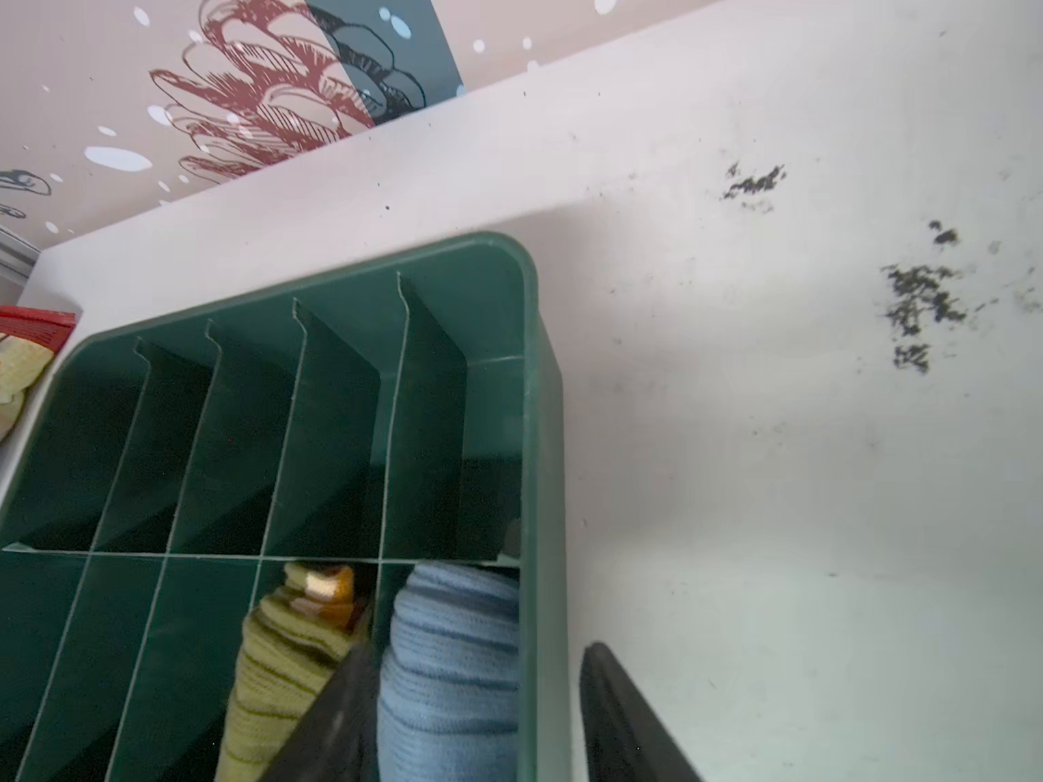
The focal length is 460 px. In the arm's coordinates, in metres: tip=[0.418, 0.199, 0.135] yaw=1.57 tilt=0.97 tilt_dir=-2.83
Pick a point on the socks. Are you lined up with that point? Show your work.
Socks: pixel (280, 674)
Spot straight below the gripper: (526, 657)
Error right in the image ≈ -0.083 m
Error up in the image ≈ -0.006 m
Image right, in the arm's axes = (cos(yaw), sin(yaw)) = (cos(1.57), sin(1.57)) = (0.001, 1.000)
Image up, in the arm's axes = (-sin(yaw), cos(yaw)) = (-1.000, 0.001)
Move = error right × image right + error up × image up = -0.083 × (0.001, 1.000) + (-0.006) × (-1.000, 0.001) = (0.006, -0.083) m
New position = tip + move = (0.418, 0.199) + (0.006, -0.083) = (0.424, 0.116) m
Length of the move = √(0.006² + (-0.083)²) = 0.083 m
Lined up (within 0.02 m)? 0.083 ≥ 0.02, so no
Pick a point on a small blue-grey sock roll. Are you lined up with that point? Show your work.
Small blue-grey sock roll: pixel (447, 674)
Spot straight below the gripper: (526, 657)
Error right in the image ≈ -0.028 m
Error up in the image ≈ -0.005 m
Image right, in the arm's axes = (cos(yaw), sin(yaw)) = (cos(1.57), sin(1.57)) = (0.001, 1.000)
Image up, in the arm's axes = (-sin(yaw), cos(yaw)) = (-1.000, 0.001)
Move = error right × image right + error up × image up = -0.028 × (0.001, 1.000) + (-0.005) × (-1.000, 0.001) = (0.005, -0.028) m
New position = tip + move = (0.418, 0.199) + (0.005, -0.028) = (0.423, 0.171) m
Length of the move = √(0.005² + (-0.028)²) = 0.028 m
Lined up (within 0.02 m)? 0.028 ≥ 0.02, so no
